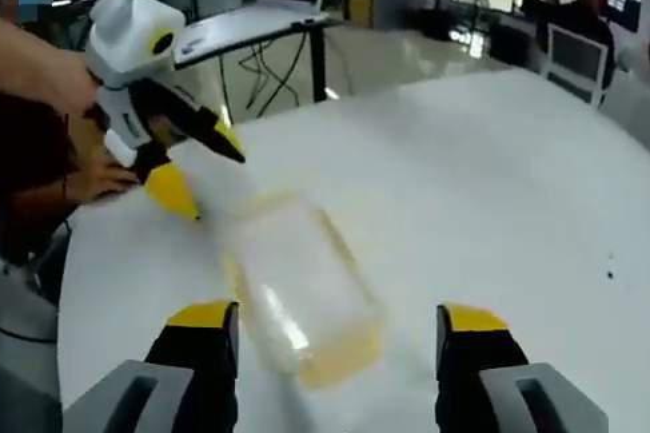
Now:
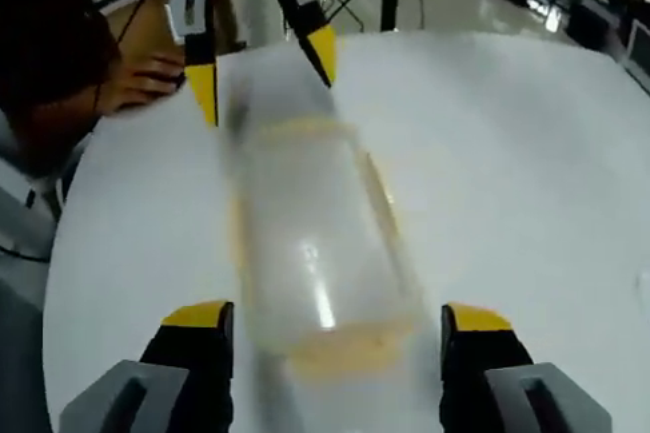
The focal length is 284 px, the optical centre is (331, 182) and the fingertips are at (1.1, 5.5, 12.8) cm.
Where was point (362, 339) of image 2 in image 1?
[348, 347]
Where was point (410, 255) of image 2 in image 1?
[367, 273]
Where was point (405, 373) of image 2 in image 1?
[391, 373]
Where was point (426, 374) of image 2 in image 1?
[410, 373]
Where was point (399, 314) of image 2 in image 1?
[371, 322]
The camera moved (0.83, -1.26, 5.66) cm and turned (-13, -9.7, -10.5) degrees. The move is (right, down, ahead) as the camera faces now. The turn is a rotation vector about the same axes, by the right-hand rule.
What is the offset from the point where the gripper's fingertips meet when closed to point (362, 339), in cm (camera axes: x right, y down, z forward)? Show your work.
Match in image 1: (348, 347)
Lens distortion: large, but it has little effect on this depth
With the camera's turn undone = (348, 347) rotated by (13, 9.7, 10.5) degrees = (370, 276)
Parallax in y = 276 − 339 = -63 px
Pixels from centre = 276 − 182 = 94 px
Depth = (focal length × move down − pixels from centre × move ahead) ÷ parallax = (284 × (-1.26) − 94 × 5.66) ÷ (-63) = (-357.84 − 532.04) ÷ (-63) = -889.88 ÷ (-63) = 14.1 cm
Right of the camera ≈ 1.7 cm
Down from the camera ≈ 8.9 cm
From the fingertips = (right, down, depth) − fingertips = (1.7, 8.9, 14.1) − (1.1, 5.5, 12.8) = (0.6, 3.4, 1.3) cm
Would closing now pinch that exact spot? no
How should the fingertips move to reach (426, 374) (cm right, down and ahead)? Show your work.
Match in image 1: (410, 373)
Lens distortion: too large to triangulate
Estimated depth ≈ 13.3 cm
Right of the camera ≈ 5.6 cm
Down from the camera ≈ 11.5 cm
From the fingertips = (right, down, depth) − fingertips = (5.6, 11.5, 13.3) − (1.1, 5.5, 12.8) = (4.5, 6.0, 0.5) cm
Would closing now pinch that exact spot? no
